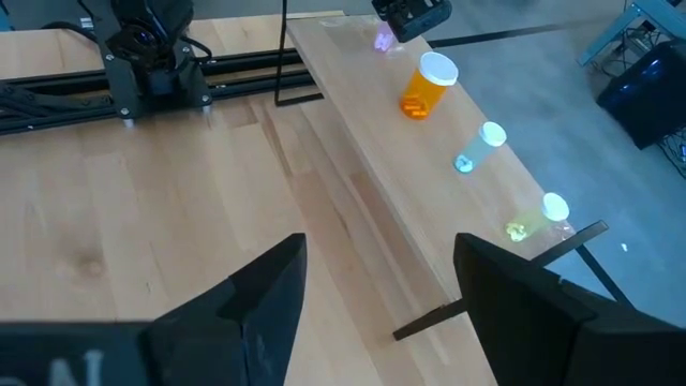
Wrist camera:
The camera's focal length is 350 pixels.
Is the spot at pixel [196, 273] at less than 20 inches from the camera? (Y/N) Y
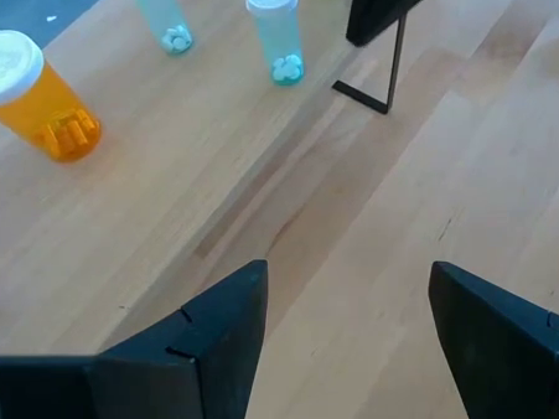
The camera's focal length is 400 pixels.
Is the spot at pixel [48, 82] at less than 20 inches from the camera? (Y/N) Y
